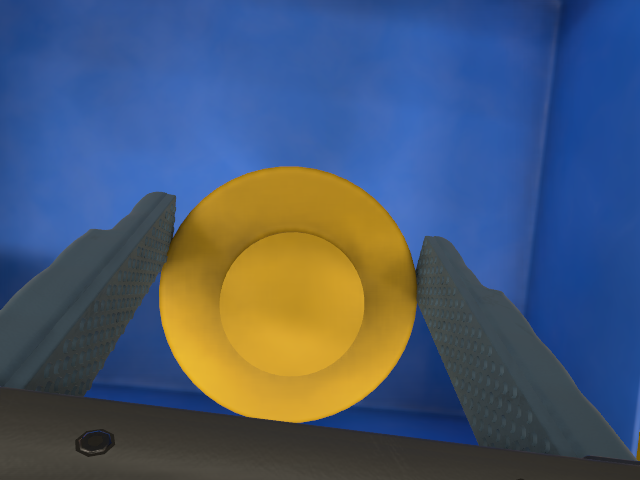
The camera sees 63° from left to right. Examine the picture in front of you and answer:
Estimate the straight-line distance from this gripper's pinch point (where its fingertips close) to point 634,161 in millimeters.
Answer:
216

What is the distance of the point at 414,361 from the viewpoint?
406mm

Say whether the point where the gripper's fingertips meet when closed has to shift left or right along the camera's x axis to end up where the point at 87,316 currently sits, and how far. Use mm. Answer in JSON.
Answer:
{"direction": "left", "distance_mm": 43}

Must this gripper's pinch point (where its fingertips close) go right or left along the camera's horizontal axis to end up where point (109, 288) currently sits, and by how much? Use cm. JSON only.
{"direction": "left", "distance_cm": 4.3}

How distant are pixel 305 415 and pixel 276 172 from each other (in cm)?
9.4

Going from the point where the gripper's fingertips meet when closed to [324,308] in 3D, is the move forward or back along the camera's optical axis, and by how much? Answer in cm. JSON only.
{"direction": "back", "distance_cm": 2.6}

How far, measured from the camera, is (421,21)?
40.1cm

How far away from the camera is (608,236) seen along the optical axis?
1.041ft

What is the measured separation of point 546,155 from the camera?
404 millimetres

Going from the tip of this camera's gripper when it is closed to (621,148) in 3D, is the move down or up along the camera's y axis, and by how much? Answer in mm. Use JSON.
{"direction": "up", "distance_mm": 56}

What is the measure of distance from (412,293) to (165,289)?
3.71 inches

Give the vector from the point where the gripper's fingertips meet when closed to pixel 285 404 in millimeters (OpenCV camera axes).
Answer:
(-5, 62, -7)

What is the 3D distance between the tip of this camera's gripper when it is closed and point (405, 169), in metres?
0.215

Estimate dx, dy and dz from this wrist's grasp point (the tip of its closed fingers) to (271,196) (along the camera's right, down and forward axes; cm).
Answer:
(-1.0, -1.8, -1.1)

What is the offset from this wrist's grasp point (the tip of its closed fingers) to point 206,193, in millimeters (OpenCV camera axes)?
(-76, -36, 183)

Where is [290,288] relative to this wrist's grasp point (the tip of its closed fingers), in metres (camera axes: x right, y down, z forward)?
(-0.002, 0.015, -0.027)

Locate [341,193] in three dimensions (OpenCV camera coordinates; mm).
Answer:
(8, -18, 201)

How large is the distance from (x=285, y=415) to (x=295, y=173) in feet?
0.305

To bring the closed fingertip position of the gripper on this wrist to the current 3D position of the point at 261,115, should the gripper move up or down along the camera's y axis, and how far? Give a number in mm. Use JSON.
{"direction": "up", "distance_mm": 94}

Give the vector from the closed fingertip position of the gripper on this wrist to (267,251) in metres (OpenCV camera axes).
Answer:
(-0.010, 0.003, -0.028)
